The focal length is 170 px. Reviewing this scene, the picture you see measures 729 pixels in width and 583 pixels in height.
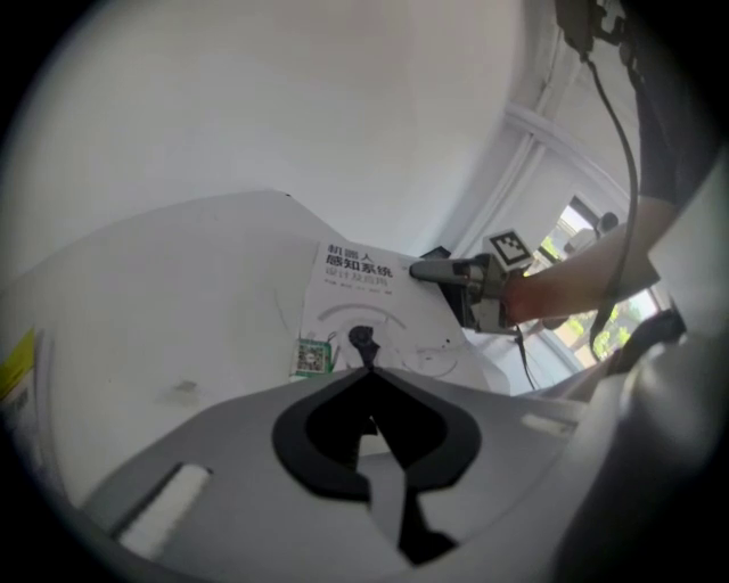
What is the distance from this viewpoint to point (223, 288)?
16.8cm

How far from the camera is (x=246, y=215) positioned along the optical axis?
263 millimetres

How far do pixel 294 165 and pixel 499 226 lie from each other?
194.8 cm

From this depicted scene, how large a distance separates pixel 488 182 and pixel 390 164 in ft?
4.730

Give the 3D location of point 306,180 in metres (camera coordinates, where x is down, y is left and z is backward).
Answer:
(-0.294, 0.166, -0.410)

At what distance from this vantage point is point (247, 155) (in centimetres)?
25.9

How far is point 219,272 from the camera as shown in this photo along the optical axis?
0.580 ft

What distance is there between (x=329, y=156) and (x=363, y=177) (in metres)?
0.177

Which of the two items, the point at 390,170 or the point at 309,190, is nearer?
the point at 309,190

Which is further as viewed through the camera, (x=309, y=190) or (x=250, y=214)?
(x=309, y=190)

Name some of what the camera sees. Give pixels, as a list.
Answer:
- small green label (311, 354)

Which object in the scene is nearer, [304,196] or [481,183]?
[304,196]

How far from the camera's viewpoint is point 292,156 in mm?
334

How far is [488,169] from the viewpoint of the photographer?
1.284m

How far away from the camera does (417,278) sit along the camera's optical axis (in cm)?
26.8

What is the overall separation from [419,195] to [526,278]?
89.9 centimetres

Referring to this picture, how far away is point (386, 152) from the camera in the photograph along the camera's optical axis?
0.537m

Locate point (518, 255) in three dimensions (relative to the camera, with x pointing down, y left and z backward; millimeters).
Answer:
(-49, -224, -206)
